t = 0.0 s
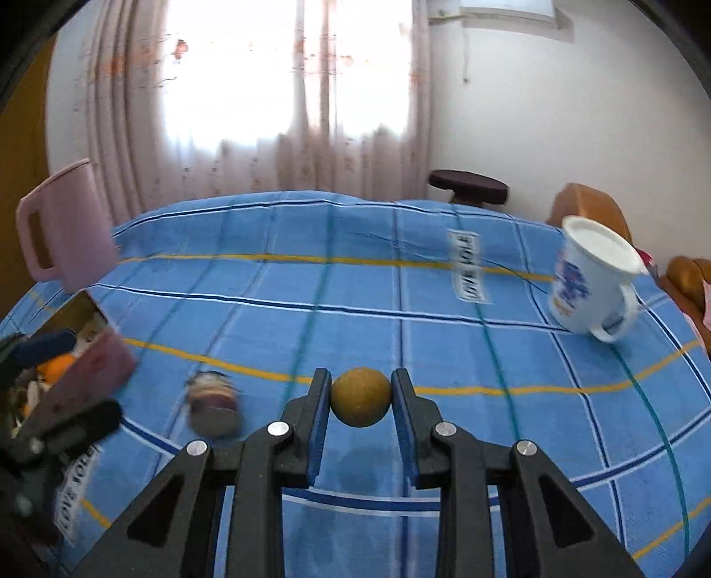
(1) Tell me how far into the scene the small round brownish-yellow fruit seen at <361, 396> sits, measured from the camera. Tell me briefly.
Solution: 10.4 centimetres.
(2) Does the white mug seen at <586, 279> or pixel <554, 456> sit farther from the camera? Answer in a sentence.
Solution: The white mug seen at <586, 279> is further away.
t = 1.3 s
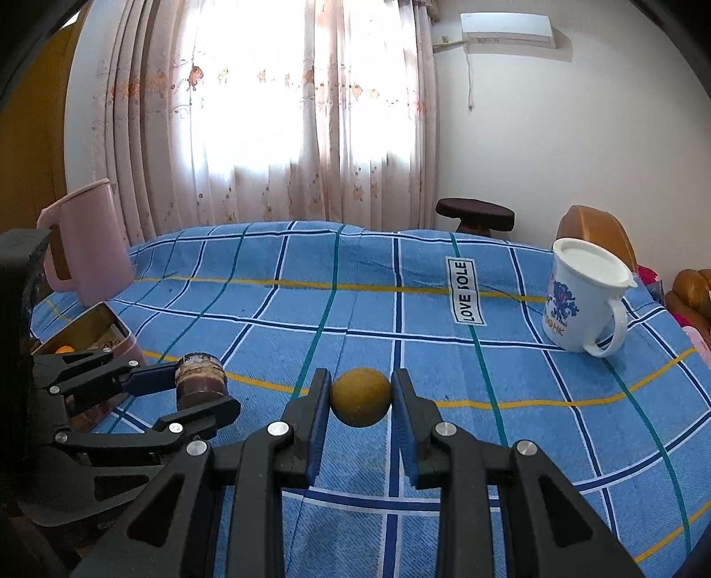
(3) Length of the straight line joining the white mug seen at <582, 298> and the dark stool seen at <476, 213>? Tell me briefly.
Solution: Roughly 173.1 centimetres.
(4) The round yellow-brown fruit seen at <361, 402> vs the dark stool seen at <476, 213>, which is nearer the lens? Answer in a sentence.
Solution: The round yellow-brown fruit is closest.
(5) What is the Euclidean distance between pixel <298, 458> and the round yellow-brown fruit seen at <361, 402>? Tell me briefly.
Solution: 3.9 centimetres or so.
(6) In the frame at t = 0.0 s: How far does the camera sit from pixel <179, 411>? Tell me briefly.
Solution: Estimated at 15.1 centimetres.
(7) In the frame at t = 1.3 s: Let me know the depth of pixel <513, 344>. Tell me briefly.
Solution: Approximately 23.8 centimetres.
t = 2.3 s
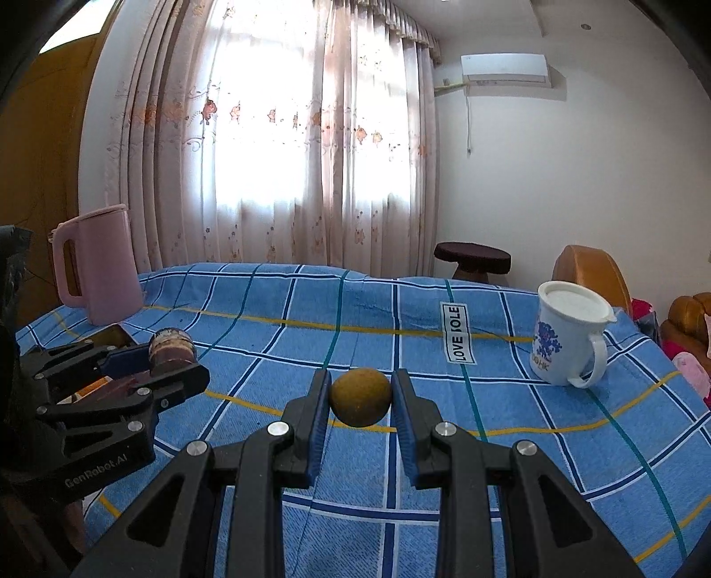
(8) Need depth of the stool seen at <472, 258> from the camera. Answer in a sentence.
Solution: Its depth is about 180.1 centimetres.
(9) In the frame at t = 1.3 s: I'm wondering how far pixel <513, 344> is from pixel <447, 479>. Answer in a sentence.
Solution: It's about 22.1 centimetres.
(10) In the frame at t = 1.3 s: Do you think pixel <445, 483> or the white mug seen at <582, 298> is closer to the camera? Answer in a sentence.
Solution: Pixel <445, 483> is nearer the lens.
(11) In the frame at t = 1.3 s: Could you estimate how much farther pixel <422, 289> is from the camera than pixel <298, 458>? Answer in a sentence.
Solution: Pixel <422, 289> is farther by 24.1 centimetres.
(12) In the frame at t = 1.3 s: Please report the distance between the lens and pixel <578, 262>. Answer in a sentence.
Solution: I'd say 20.0 centimetres.
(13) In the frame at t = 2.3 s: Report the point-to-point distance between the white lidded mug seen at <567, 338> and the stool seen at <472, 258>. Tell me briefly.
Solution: ~173.4 centimetres
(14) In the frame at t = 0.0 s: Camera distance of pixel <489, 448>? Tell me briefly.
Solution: Depth: 7.0 centimetres.
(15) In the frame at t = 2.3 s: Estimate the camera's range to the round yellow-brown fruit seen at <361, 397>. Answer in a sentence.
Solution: It's about 10.4 centimetres away.
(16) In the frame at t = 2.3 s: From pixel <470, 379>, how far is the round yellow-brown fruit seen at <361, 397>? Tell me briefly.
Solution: Close to 20.5 centimetres.
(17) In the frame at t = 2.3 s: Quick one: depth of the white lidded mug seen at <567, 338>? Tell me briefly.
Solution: Looks like 21.7 centimetres.
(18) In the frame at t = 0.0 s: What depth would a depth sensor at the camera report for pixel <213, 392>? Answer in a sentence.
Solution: It's 13.7 centimetres away.
